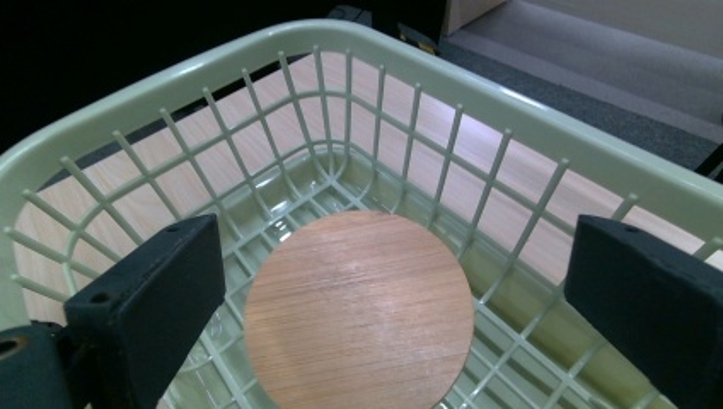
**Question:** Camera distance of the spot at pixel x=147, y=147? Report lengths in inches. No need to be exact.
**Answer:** 16in

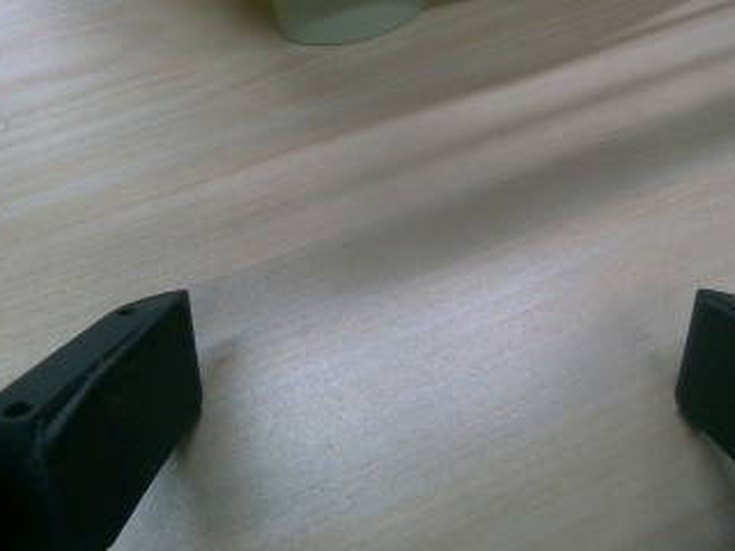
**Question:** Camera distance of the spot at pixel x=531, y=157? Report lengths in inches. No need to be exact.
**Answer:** 5in

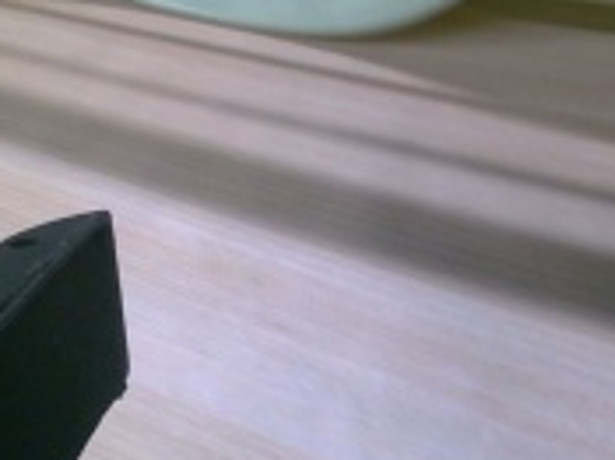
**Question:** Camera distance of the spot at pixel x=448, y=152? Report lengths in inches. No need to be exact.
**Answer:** 7in

